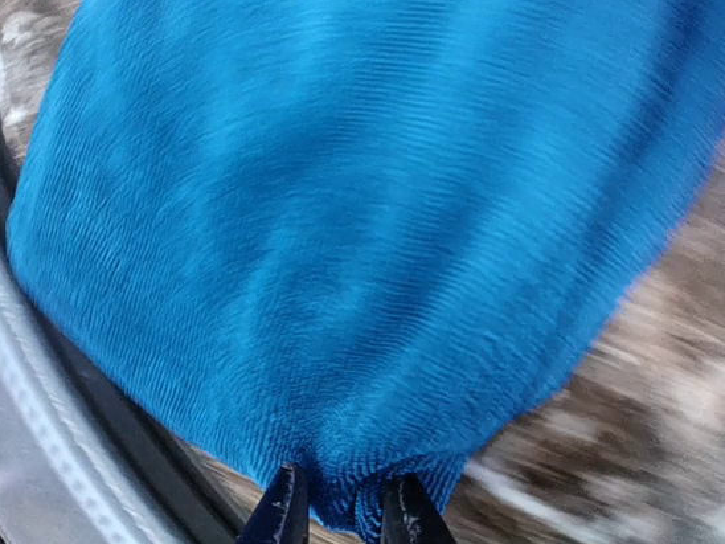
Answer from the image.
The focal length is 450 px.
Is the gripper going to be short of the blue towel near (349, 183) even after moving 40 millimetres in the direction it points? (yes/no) No.
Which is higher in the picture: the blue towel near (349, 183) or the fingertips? The blue towel near (349, 183) is higher in the picture.
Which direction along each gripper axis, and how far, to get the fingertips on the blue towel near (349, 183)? Right: 1 millimetre, up: 62 millimetres and forward: 20 millimetres.
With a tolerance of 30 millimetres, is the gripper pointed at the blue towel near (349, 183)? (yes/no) No.
